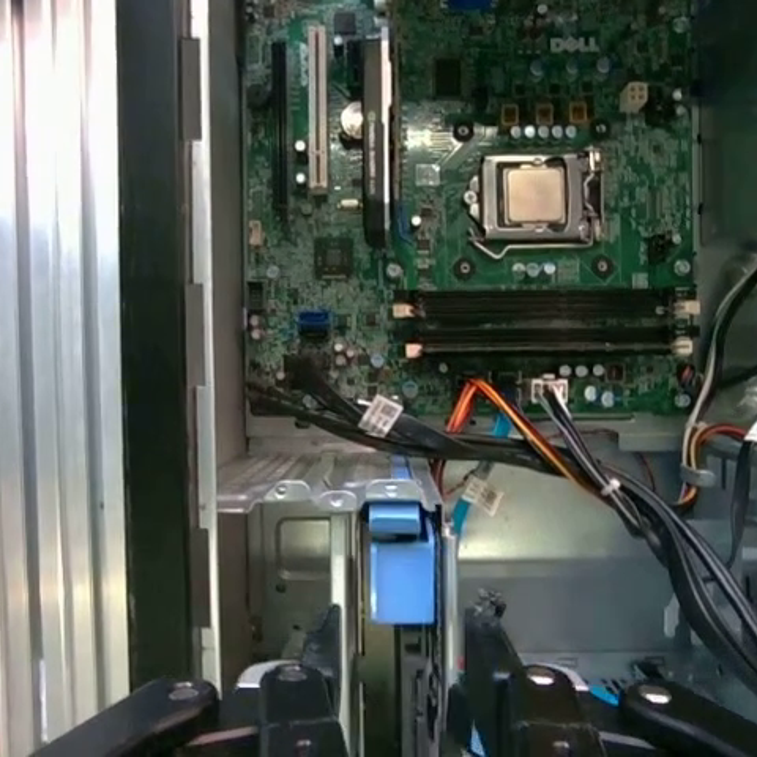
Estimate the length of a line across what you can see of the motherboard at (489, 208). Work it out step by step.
True span ≈ 24.4 cm
Edges: (246, 208), (694, 208)
Apparent span = 694 - 246 = 448 px
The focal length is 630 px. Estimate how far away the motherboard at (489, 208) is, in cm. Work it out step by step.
Distance = focal length × true span / apparent span = 630 × 24.4 / 448 = 34.3 cm
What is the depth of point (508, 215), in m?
0.334
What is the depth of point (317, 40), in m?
0.330
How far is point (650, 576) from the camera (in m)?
0.358
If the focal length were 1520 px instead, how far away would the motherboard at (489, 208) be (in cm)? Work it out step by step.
Distance = focal length × true span / apparent span = 1520 × 24.4 / 448 = 82.8 cm
